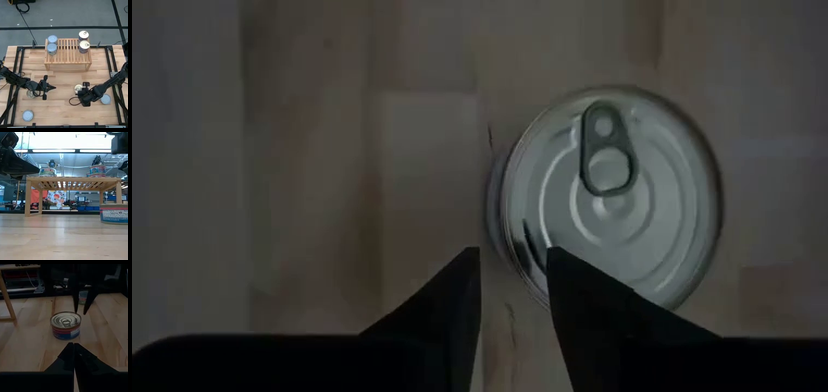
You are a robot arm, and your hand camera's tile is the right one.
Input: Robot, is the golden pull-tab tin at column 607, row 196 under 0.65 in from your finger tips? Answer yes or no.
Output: no
